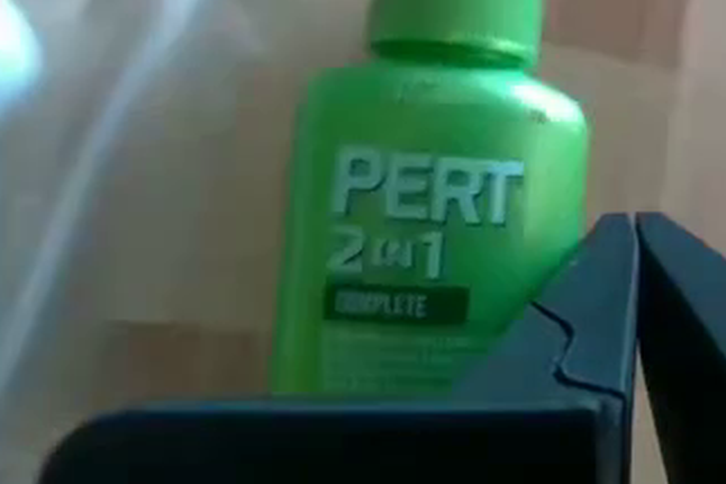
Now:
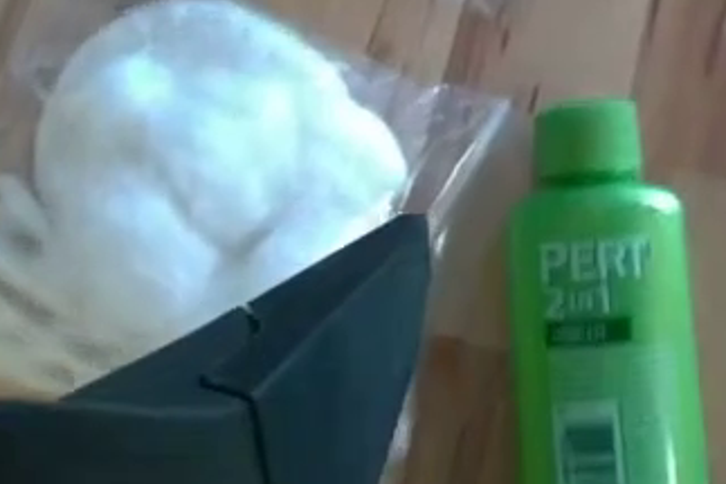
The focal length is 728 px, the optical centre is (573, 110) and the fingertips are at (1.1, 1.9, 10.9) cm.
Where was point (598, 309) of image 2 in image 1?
[419, 270]
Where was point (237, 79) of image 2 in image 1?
out of view
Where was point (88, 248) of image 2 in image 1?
out of view
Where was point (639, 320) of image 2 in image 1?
[482, 295]
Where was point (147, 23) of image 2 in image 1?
out of view
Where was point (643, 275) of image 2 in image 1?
[506, 223]
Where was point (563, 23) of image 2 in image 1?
out of view
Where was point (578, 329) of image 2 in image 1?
[381, 298]
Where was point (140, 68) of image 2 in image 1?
out of view
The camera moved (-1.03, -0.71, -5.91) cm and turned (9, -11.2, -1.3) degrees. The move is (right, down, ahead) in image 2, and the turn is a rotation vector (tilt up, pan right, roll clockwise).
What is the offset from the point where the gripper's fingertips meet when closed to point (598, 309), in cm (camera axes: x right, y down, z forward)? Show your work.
Match in image 1: (419, 270)
Lens distortion: small
With the camera's turn undone = (419, 270) rotated by (-9, 11.2, 1.3) degrees = (555, 388)
Disparity in y = 388 − 309 = 79 px
Pixels from centre = 388 − 110 = 278 px
Depth = (focal length × move down − pixels from centre × move ahead) ÷ disparity = (728 × (-0.71) − 278 × (-5.91)) ÷ 79 = (-516.88 − (-1642.98)) ÷ 79 = 1126.1 ÷ 79 = 14.3 cm
Right of the camera = (x − centre x) × depth ÷ focal length = (598 − 573) × 14.3 ÷ 728 = 0.5 cm
Down from the camera = (y − centre y) × depth ÷ focal length = (309 − 110) × 14.3 ÷ 728 = 3.9 cm
From the fingertips = (right, down, depth) − fingertips = (0.5, 3.9, 14.3) − (1.1, 1.9, 10.9) = (-0.6, 2.0, 3.4) cm
Would the fingertips close on that exact spot? no
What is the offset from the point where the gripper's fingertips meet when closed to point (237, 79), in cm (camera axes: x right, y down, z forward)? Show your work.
Match in image 1: out of view, so can't triangulate
Estimated depth ≈ 14.4 cm
Right of the camera = (x − centre x) × depth ÷ focal length = (237 − 573) × 14.4 ÷ 728 = -6.6 cm
Down from the camera = (y − centre y) × depth ÷ focal length = (79 − 110) × 14.4 ÷ 728 = -0.6 cm
From the fingertips = (right, down, depth) − fingertips = (-6.6, -0.6, 14.4) − (1.1, 1.9, 10.9) = (-7.7, -2.5, 3.5) cm
Would the fingertips close on that exact spot? no
